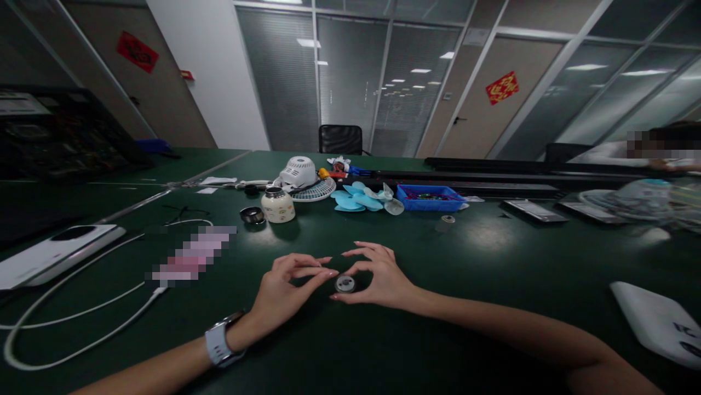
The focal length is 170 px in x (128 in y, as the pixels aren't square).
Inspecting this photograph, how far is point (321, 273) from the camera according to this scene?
252 mm

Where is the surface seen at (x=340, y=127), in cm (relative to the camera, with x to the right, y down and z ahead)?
(-10.9, -90.9, 162.5)

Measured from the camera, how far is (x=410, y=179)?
67.8cm

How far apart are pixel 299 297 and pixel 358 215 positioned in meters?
0.329

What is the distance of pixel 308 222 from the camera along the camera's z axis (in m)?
0.486

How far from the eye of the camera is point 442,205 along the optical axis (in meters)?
0.557

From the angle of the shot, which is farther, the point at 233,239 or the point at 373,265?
the point at 233,239

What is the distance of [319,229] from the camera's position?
0.461 m

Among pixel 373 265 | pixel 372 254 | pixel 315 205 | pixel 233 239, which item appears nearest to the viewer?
pixel 373 265

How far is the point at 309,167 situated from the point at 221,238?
1.098 feet

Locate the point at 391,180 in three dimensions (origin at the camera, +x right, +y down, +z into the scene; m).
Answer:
(0.152, -0.101, 0.669)

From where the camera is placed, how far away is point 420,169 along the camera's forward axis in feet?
3.264

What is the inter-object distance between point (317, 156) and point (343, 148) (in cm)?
31.8

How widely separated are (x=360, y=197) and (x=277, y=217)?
0.253 m

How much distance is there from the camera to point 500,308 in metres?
0.245

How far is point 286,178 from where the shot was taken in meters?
0.520

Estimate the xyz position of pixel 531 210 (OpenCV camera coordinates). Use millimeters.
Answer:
(604, 47, 580)

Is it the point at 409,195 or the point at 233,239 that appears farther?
the point at 409,195

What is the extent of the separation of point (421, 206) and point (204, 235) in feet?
1.901

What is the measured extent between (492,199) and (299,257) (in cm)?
76.2

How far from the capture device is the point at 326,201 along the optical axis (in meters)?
0.577

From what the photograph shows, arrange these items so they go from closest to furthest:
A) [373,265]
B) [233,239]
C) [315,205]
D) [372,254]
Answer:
[373,265], [372,254], [233,239], [315,205]
